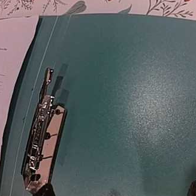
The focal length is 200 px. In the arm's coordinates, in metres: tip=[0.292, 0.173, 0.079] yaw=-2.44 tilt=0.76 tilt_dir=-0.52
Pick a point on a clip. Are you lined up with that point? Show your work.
Clip: at (41, 138)
Spot straight below the gripper: (147, 174)
Offset right in the picture: about -0.096 m
Offset up in the picture: about 0.032 m
Picture right, in the arm's axes = (cos(yaw), sin(yaw)) = (cos(-2.44), sin(-2.44)) = (-0.764, -0.645)
Picture up, in the arm's axes = (-sin(yaw), cos(yaw)) = (0.645, -0.764)
Move = offset right * picture right + offset up * picture up = -0.096 * (-0.764, -0.645) + 0.032 * (0.645, -0.764) = (0.094, 0.037) m
New position = tip + move = (0.292, 0.173) + (0.094, 0.037) = (0.386, 0.210) m
Length of the move = sqrt(0.094^2 + 0.037^2) = 0.101 m
Lined up (within 0.02 m)? 0.101 >= 0.02, so no
